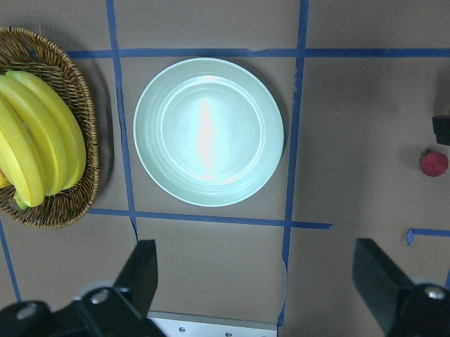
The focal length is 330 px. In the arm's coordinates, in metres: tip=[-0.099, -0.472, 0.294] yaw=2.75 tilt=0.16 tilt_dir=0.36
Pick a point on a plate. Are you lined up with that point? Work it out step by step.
Plate: pixel (208, 126)
Spot straight below the gripper: (268, 130)
Gap right in the picture ≈ -0.080 m
Gap up in the picture ≈ 0.005 m
Picture right, in the arm's axes = (cos(yaw), sin(yaw)) = (cos(2.75), sin(2.75)) = (-0.924, 0.382)
Picture up, in the arm's axes = (-sin(yaw), cos(yaw)) = (-0.382, -0.924)
Move = gap right * picture right + gap up * picture up = -0.080 * (-0.924, 0.382) + 0.005 * (-0.382, -0.924) = (0.072, -0.035) m
New position = tip + move = (-0.099, -0.472) + (0.072, -0.035) = (-0.027, -0.507) m
Length of the move = sqrt(0.072^2 + (-0.035)^2) = 0.080 m
Lined up (within 0.02 m)? 0.080 >= 0.02, so no
